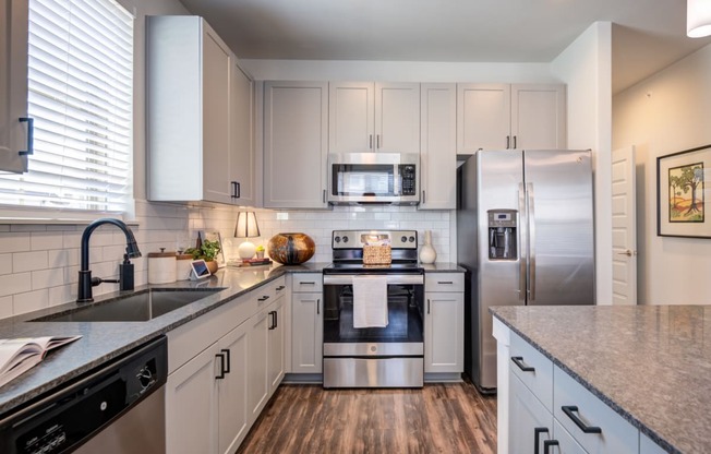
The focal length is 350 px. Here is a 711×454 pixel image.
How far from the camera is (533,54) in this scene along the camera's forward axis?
3080 mm

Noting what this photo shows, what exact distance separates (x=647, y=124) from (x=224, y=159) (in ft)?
13.5

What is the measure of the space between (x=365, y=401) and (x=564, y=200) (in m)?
2.03

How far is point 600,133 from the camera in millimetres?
2613

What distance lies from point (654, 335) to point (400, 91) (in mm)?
2479

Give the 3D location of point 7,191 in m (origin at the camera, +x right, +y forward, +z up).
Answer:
(-1.22, 1.23, 0.12)

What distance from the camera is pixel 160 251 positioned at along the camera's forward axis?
2096 millimetres

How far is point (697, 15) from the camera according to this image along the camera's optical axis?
126cm

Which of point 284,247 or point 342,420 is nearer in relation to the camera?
point 342,420

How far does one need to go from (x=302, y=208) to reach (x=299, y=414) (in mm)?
1640

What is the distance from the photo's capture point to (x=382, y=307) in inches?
103

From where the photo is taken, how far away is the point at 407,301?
270 cm

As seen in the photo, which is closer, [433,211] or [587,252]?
[587,252]

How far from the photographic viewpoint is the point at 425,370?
2.71 meters

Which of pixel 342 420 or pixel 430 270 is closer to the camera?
pixel 342 420

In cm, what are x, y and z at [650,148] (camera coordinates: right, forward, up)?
(298, 355, 79)

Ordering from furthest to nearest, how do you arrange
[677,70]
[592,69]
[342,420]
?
[677,70] → [592,69] → [342,420]

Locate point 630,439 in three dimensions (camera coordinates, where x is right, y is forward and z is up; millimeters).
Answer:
(534, 681, -411)

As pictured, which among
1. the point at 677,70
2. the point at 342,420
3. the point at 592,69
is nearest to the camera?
the point at 342,420

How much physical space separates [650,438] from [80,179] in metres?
2.07

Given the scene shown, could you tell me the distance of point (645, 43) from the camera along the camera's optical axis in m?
2.92

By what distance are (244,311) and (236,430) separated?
0.59 meters

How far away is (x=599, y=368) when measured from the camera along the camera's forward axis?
0.83 meters
